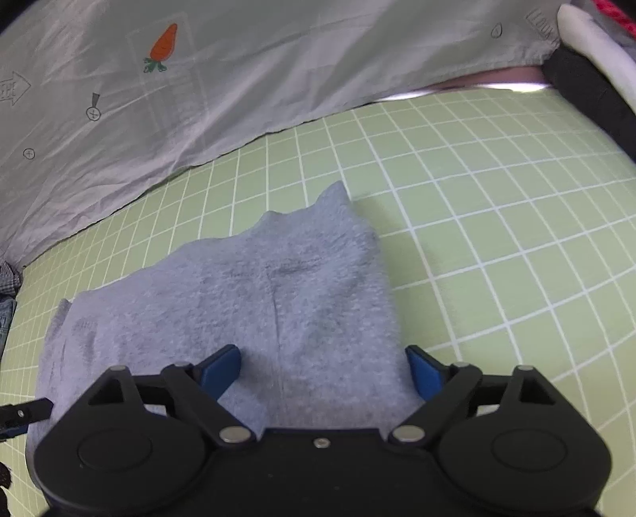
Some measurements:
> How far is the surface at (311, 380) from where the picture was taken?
Somewhere near 0.120 m.
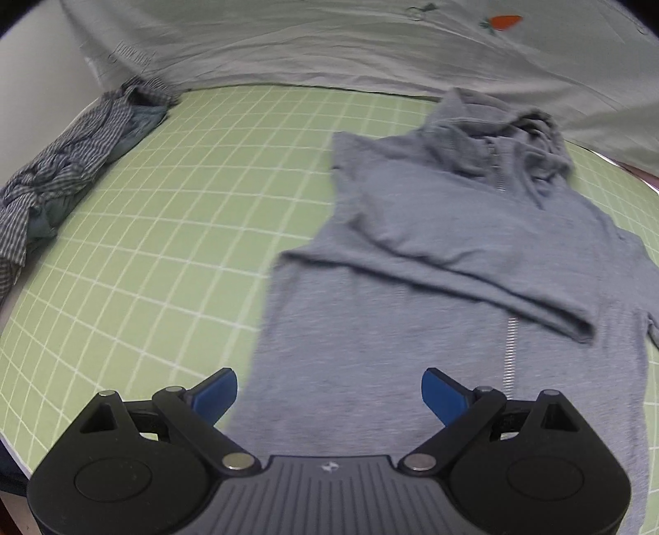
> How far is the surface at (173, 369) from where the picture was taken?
Somewhere near 0.215 m.
